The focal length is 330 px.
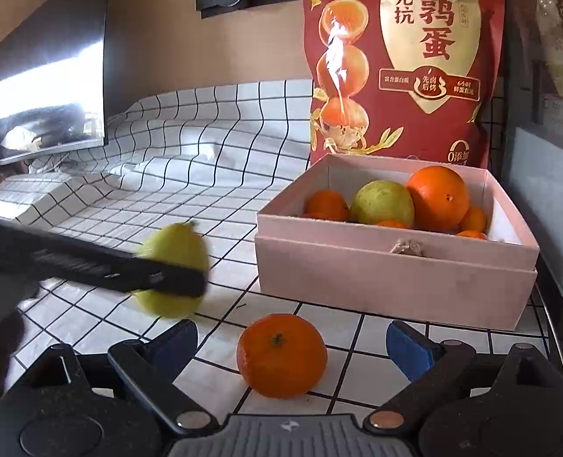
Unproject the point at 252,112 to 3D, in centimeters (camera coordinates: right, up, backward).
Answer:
(-5.1, 20.4, -54.5)

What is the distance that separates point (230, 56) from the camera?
1.712 ft

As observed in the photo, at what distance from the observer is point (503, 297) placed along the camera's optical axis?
17.2 centimetres

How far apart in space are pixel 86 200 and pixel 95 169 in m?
0.207

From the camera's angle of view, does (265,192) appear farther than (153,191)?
No

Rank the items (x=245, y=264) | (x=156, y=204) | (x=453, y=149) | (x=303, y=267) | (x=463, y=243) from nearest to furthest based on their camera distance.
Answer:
(x=463, y=243) < (x=303, y=267) < (x=245, y=264) < (x=453, y=149) < (x=156, y=204)

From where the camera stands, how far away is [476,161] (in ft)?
1.068

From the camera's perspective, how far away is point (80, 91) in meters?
0.512

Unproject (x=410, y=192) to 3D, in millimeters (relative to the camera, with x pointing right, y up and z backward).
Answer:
(126, 36, -301)

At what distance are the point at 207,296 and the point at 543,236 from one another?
286 millimetres

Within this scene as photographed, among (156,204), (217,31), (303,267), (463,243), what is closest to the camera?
(463,243)

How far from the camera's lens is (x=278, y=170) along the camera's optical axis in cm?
50.4

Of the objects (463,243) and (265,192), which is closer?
(463,243)

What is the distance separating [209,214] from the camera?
16.36 inches

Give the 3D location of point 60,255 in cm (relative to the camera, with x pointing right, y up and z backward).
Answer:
(-10.0, -1.1, -12.3)

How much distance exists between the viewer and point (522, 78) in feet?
0.956

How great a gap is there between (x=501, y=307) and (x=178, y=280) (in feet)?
0.683

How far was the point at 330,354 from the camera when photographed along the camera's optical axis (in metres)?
0.191

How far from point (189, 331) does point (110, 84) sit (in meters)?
0.756

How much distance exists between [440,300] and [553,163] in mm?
155

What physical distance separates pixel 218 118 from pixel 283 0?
0.817 ft

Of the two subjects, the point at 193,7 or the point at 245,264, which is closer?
the point at 245,264

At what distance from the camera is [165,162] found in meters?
0.540
